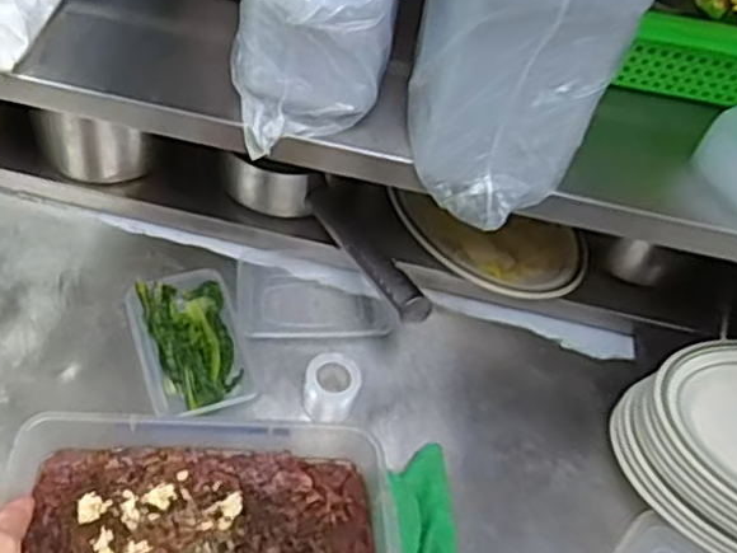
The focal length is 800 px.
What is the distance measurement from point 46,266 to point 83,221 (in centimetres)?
7.6

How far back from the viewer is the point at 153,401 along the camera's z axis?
2.469ft

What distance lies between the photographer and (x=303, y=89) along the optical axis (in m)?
0.603

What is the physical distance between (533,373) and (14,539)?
1.781 feet

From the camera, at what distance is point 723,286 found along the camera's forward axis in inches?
33.70

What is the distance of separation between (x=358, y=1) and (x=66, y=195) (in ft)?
1.694

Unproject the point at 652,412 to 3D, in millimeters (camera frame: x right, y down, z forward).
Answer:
(244, 117, 768)

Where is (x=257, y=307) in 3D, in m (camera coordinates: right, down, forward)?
(-0.123, 0.032, 0.866)

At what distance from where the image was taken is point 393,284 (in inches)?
29.07

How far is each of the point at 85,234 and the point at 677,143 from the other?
1.989ft

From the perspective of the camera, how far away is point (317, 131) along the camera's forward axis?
24.80 inches

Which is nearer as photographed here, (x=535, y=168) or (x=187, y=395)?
(x=535, y=168)

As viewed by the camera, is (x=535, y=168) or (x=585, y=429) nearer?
(x=535, y=168)

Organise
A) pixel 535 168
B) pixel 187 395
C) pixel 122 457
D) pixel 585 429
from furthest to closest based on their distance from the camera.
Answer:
pixel 585 429 → pixel 187 395 → pixel 122 457 → pixel 535 168

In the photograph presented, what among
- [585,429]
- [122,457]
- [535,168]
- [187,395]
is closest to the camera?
[535,168]

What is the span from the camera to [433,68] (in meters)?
0.576

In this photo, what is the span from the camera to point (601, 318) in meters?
0.903

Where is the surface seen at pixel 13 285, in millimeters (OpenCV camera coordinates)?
(-385, 10, 822)

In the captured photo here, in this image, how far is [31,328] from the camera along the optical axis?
794 millimetres

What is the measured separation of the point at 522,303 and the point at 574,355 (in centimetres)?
7.5

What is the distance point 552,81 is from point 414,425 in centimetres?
39.5

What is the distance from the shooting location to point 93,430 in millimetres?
666
